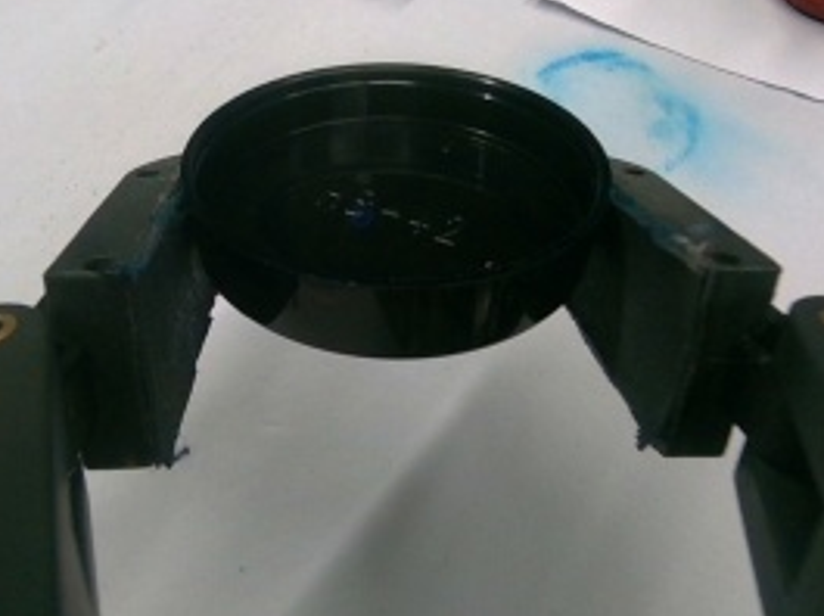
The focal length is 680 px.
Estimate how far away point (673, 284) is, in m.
0.065
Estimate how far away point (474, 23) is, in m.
0.211
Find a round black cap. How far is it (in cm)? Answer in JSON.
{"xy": [399, 206], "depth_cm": 9.5}
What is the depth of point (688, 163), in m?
0.171
